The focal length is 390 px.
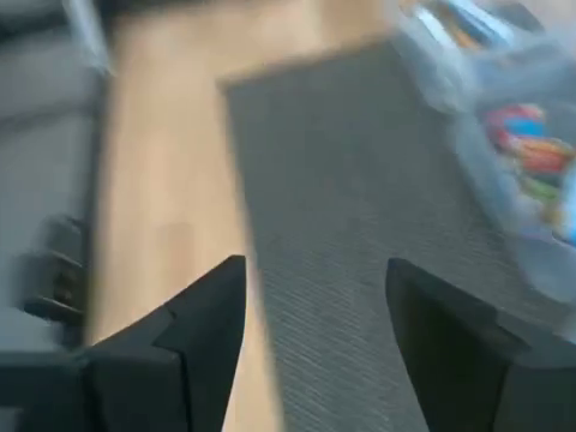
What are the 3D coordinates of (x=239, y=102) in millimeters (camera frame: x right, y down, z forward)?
(-53, -124, 428)

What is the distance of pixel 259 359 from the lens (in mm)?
293

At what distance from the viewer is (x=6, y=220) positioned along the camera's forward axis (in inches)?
15.09

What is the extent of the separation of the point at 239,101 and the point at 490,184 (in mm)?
263

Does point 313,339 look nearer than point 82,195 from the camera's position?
Yes

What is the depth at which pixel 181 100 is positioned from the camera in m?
0.441

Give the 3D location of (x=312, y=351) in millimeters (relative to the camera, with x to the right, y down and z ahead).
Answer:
(18, 101, 292)

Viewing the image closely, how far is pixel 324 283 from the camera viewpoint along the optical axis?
0.317 metres

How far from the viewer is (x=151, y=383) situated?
4.9cm

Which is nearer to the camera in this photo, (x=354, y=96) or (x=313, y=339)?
(x=313, y=339)

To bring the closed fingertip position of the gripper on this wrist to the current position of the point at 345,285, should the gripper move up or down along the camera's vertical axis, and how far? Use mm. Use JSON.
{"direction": "down", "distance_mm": 37}

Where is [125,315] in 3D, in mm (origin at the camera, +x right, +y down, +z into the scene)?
(-136, 83, 323)

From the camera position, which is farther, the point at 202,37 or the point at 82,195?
the point at 202,37

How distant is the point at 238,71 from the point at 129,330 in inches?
16.88

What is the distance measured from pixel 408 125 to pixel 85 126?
0.350 m

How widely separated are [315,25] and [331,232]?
11.02 inches

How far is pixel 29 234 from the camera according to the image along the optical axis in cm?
37.0

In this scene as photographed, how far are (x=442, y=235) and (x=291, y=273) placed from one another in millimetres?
129

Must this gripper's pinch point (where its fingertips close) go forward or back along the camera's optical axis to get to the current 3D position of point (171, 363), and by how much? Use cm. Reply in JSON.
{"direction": "back", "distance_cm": 5.3}

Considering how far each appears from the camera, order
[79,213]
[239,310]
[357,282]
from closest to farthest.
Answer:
[239,310], [357,282], [79,213]

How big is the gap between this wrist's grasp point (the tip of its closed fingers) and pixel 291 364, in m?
0.201

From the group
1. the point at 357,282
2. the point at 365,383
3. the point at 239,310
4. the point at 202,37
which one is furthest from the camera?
the point at 202,37

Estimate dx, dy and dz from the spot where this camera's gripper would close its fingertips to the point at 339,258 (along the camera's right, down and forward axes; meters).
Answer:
(0.034, 0.017, 0.218)

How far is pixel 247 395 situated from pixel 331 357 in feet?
0.221

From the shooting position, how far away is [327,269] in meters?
0.323

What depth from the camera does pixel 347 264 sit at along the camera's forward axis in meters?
0.323

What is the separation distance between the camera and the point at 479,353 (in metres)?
0.066
